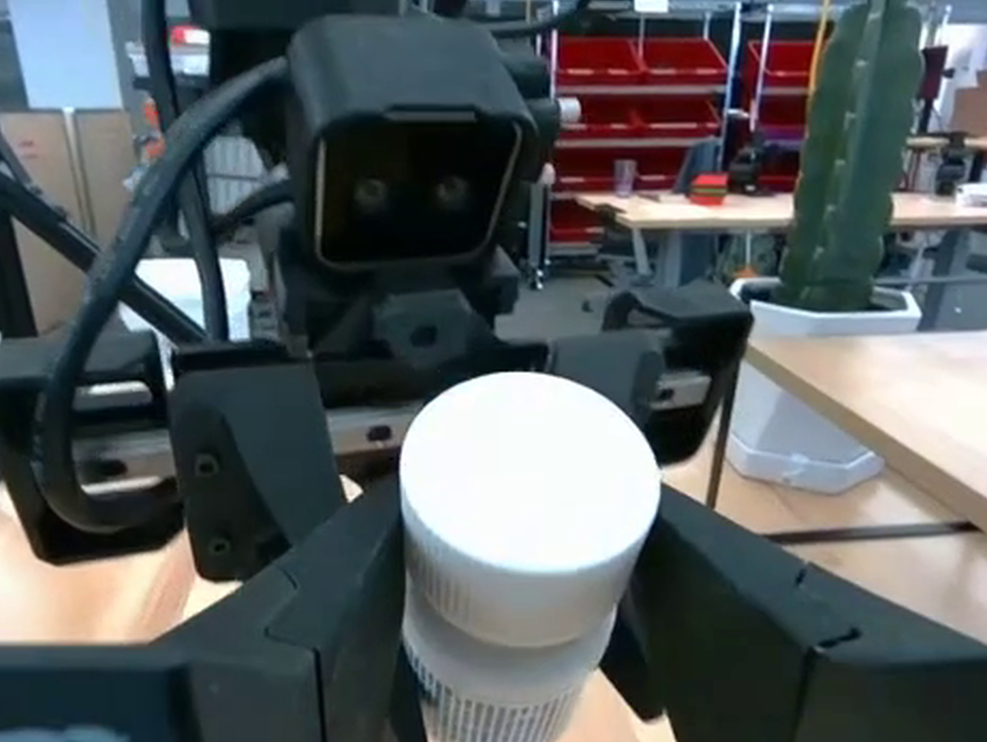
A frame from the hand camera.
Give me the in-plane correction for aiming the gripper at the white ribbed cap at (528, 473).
right: 0.0 inches, up: 0.5 inches
